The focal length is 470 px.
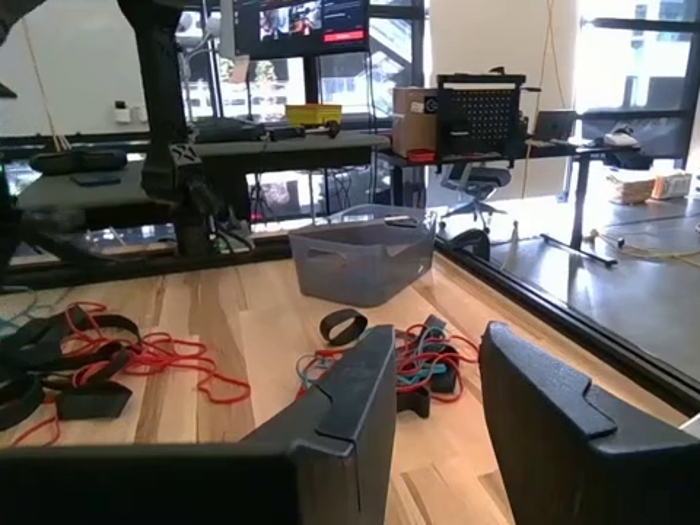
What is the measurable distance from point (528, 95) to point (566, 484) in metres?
2.872

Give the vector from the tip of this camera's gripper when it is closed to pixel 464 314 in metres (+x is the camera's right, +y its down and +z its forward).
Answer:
(0.112, 0.041, 0.432)

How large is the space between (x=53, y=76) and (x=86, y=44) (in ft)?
0.845

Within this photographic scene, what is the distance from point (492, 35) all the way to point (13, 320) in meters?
3.740

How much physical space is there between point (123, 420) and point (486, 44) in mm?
3811

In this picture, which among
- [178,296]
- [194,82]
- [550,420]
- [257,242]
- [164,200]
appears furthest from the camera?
[194,82]

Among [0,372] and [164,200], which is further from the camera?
[164,200]

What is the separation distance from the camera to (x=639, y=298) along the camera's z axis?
2.534 meters

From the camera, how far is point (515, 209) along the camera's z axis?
370.5cm

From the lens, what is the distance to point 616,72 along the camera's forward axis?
4167 mm

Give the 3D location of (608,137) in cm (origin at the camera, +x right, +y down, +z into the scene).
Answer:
(177.1, -85.4, 306.0)

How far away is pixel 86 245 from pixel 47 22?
267.0 cm

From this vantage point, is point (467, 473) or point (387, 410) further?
point (467, 473)

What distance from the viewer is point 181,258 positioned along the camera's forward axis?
2.401 feet

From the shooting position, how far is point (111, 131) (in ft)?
9.608

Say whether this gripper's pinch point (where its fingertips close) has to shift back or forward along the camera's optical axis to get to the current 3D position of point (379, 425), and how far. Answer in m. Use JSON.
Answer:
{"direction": "back", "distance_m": 0.034}

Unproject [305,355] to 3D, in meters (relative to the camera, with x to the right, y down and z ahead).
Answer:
(-0.042, 0.092, 0.476)

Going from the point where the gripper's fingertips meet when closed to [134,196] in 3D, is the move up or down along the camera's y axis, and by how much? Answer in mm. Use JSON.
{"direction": "up", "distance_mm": 151}

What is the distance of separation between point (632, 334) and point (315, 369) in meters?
2.231

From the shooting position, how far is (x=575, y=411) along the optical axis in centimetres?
6.2

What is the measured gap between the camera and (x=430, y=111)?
242.2 centimetres

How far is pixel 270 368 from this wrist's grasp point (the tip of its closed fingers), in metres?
0.371

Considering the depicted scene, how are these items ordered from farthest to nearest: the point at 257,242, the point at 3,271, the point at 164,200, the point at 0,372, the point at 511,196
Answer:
the point at 511,196
the point at 257,242
the point at 164,200
the point at 3,271
the point at 0,372

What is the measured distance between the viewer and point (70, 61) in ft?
9.133

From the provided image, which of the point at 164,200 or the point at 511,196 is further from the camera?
the point at 511,196

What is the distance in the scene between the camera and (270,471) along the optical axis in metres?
0.035

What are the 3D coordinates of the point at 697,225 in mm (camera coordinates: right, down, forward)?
(2934, -315, 3684)
